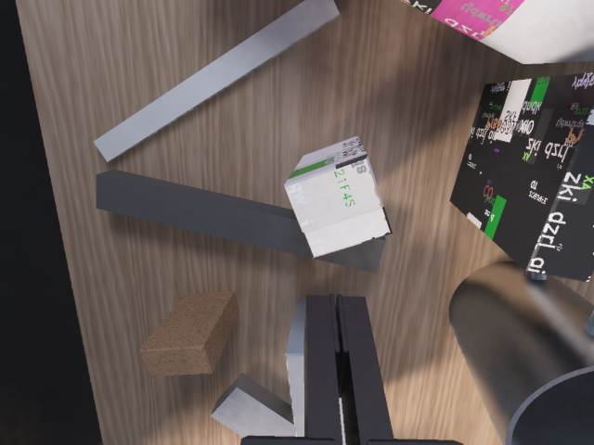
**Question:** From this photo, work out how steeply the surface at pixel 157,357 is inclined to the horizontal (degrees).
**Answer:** 0 degrees.

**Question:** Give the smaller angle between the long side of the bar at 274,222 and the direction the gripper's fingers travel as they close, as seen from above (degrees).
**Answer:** 10 degrees.

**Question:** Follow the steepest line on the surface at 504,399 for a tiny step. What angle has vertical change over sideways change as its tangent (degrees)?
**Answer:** 89 degrees.

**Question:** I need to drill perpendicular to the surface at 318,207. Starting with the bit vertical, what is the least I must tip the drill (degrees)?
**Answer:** 0 degrees.

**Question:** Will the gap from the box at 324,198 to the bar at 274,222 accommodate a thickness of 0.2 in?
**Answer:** Yes.

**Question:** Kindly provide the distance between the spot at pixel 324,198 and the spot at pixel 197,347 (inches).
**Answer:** 4.2 in.

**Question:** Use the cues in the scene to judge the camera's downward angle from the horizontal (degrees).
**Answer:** 70 degrees.

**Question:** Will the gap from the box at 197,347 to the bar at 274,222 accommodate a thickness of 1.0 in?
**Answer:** Yes.

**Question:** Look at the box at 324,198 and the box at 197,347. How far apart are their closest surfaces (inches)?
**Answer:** 3.2 in.

